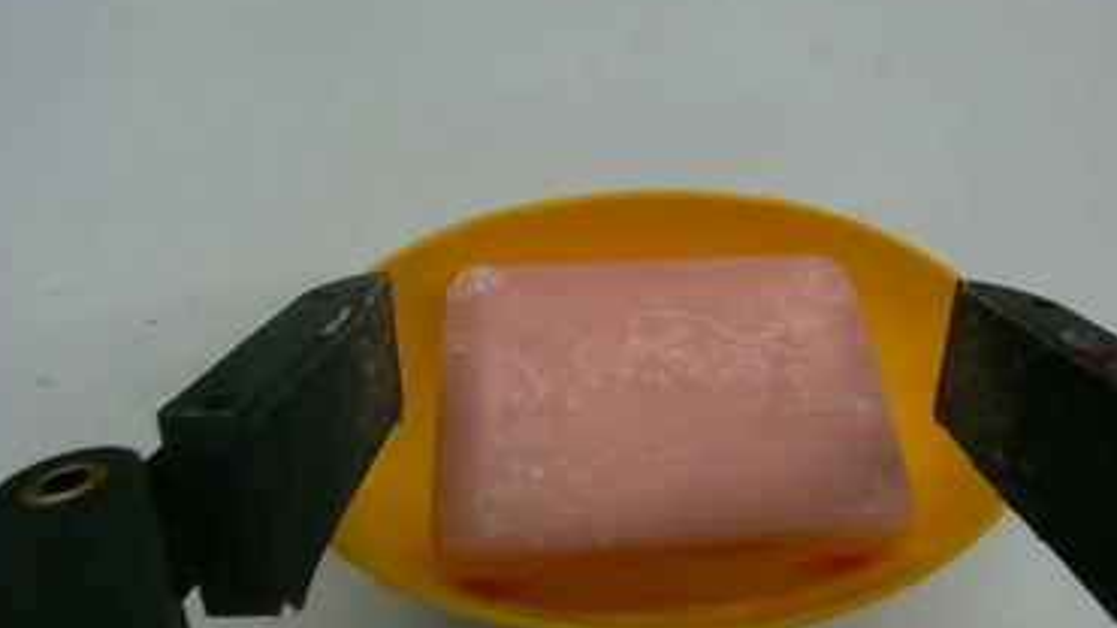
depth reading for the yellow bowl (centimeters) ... 12.9
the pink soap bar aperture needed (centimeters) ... 4.8
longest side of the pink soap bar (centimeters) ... 7.3
